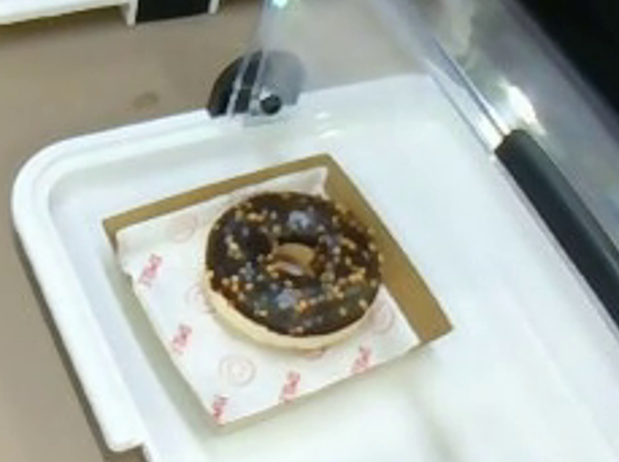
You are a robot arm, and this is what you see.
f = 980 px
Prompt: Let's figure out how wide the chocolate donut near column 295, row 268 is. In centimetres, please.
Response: 9.1 centimeters

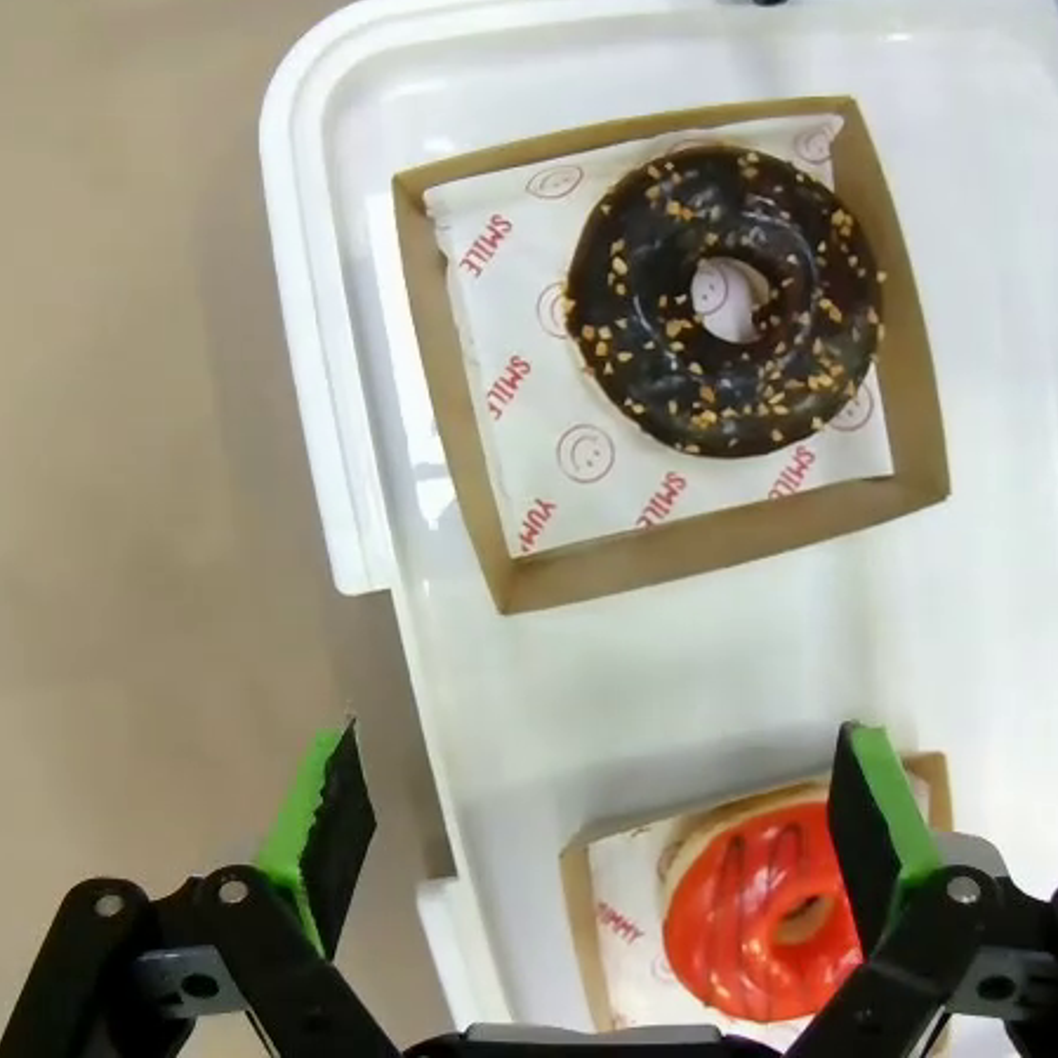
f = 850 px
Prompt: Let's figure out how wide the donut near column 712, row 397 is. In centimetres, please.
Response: 9.0 centimeters

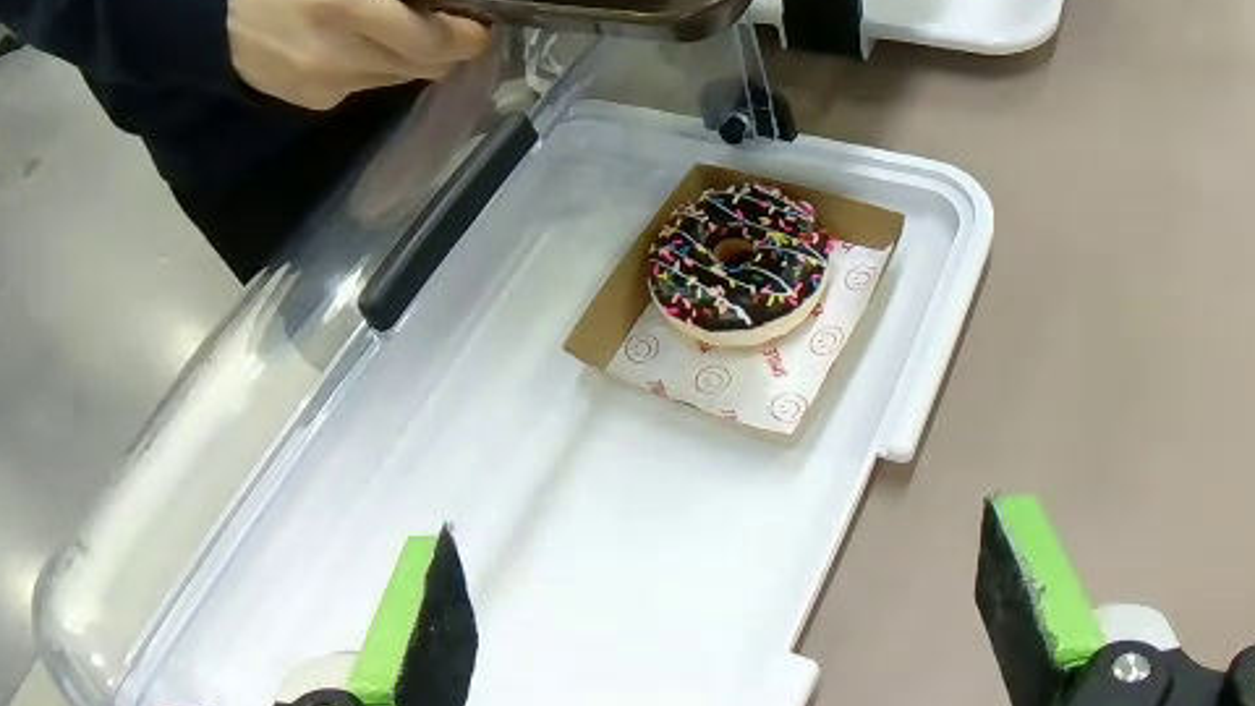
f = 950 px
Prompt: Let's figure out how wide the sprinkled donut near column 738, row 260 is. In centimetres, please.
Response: 9.1 centimeters

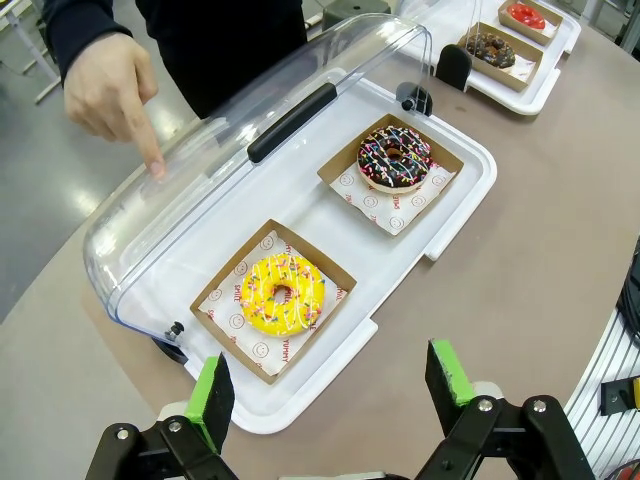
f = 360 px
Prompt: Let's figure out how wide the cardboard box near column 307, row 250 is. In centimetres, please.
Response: 13.4 centimeters

